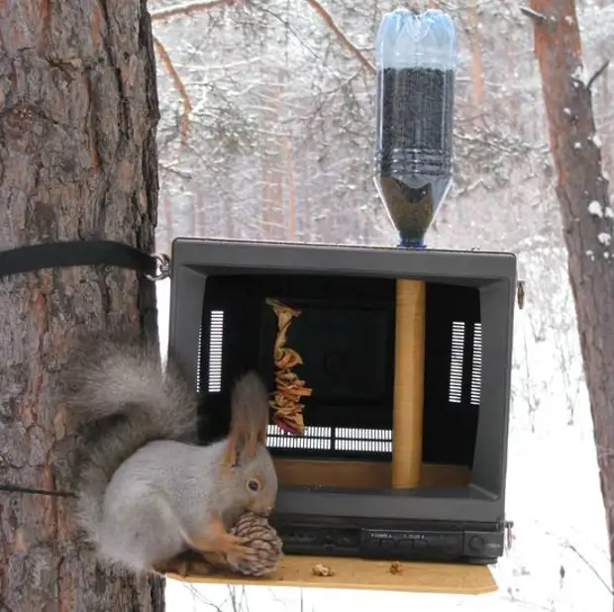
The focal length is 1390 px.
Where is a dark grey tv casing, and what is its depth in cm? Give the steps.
Location: (382, 267)
Edge pixels: (180, 238), (504, 455)
Apparent size = √((504 - 180)² + (455 - 238)²) = 390 px
Real size ≈ 39.2 cm
Distance = focal length × real size / apparent size = 1390 × 39.2 / 390 = 139.7 cm
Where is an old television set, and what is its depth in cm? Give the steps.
Location: (362, 386)
Edge pixels: (181, 238), (502, 529)
Apparent size = √((502 - 181)² + (529 - 238)²) = 433 px
Real size ≈ 48.0 cm
Distance = focal length × real size / apparent size = 1390 × 48.0 / 433 = 154.1 cm
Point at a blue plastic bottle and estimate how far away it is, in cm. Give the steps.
Location: (414, 118)
Edge pixels: (412, 247), (418, 15)
Apparent size = √((418 - 412)² + (247 - 15)²) = 232 px
Real size ≈ 26.8 cm
Distance = focal length × real size / apparent size = 1390 × 26.8 / 232 = 160.6 cm
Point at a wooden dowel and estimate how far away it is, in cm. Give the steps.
Location: (408, 383)
Edge pixels: (406, 486), (410, 280)
Apparent size = √((410 - 406)² + (486 - 280)²) = 206 px
Real size ≈ 22.3 cm
Distance = focal length × real size / apparent size = 1390 × 22.3 / 206 = 150.5 cm
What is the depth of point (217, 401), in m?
1.525
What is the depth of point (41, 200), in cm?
137.8
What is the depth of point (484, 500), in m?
1.405
